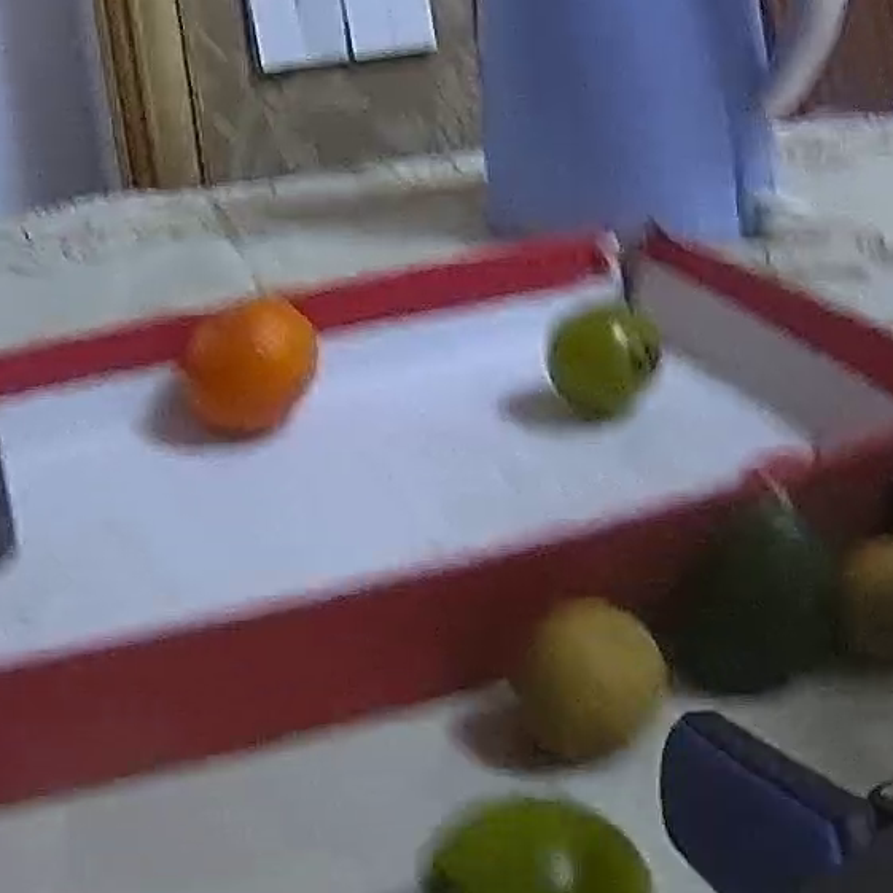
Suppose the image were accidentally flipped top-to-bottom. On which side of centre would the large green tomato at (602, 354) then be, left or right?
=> right
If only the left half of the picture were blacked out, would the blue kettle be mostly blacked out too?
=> no
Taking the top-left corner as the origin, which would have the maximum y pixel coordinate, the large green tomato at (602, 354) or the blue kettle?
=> the large green tomato
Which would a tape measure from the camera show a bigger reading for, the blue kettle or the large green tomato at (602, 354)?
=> the blue kettle
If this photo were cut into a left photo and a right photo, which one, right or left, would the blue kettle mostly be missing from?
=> left
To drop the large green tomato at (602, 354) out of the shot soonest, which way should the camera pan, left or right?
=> left
